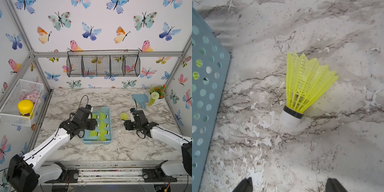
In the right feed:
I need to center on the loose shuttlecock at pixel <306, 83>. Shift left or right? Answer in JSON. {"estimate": "right"}
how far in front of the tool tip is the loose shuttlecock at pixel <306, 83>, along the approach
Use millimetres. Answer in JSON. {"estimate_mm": 73}
